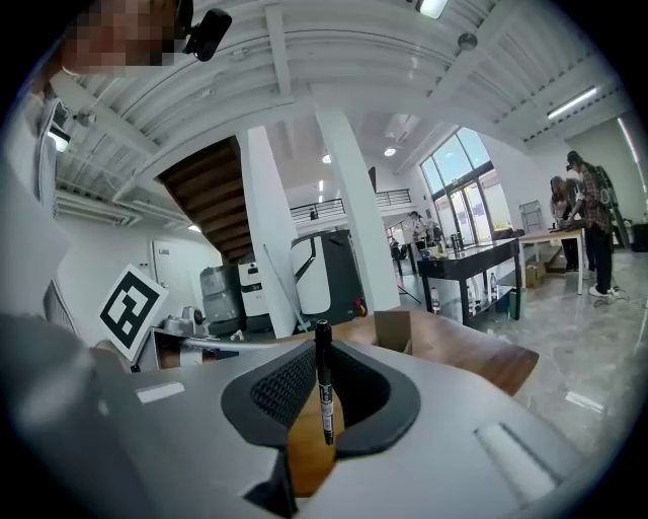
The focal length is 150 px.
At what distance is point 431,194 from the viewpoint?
503.5 cm

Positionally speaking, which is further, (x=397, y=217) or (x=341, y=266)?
(x=397, y=217)

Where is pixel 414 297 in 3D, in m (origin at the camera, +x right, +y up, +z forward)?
(1.166, -0.480, 1.789)

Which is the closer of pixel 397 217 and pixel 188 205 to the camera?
pixel 188 205

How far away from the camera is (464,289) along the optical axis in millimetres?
786

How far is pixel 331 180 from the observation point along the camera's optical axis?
566.3cm

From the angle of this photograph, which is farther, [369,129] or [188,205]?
[369,129]

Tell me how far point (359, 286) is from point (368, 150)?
5894 mm

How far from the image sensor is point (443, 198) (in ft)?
14.876

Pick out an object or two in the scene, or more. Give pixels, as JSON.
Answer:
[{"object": "slim black marker", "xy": [324, 390]}]

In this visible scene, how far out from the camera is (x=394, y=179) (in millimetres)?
5967

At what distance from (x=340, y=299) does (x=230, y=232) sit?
2246 millimetres

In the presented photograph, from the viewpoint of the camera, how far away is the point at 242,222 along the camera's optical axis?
2345 mm

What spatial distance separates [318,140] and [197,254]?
198.05 inches

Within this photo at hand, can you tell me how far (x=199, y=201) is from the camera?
1817 millimetres

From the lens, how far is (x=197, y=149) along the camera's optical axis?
1170 mm

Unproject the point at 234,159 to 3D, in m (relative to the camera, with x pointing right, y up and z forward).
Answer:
(-1.169, 1.308, 1.607)

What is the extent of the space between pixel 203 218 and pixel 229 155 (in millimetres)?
1106
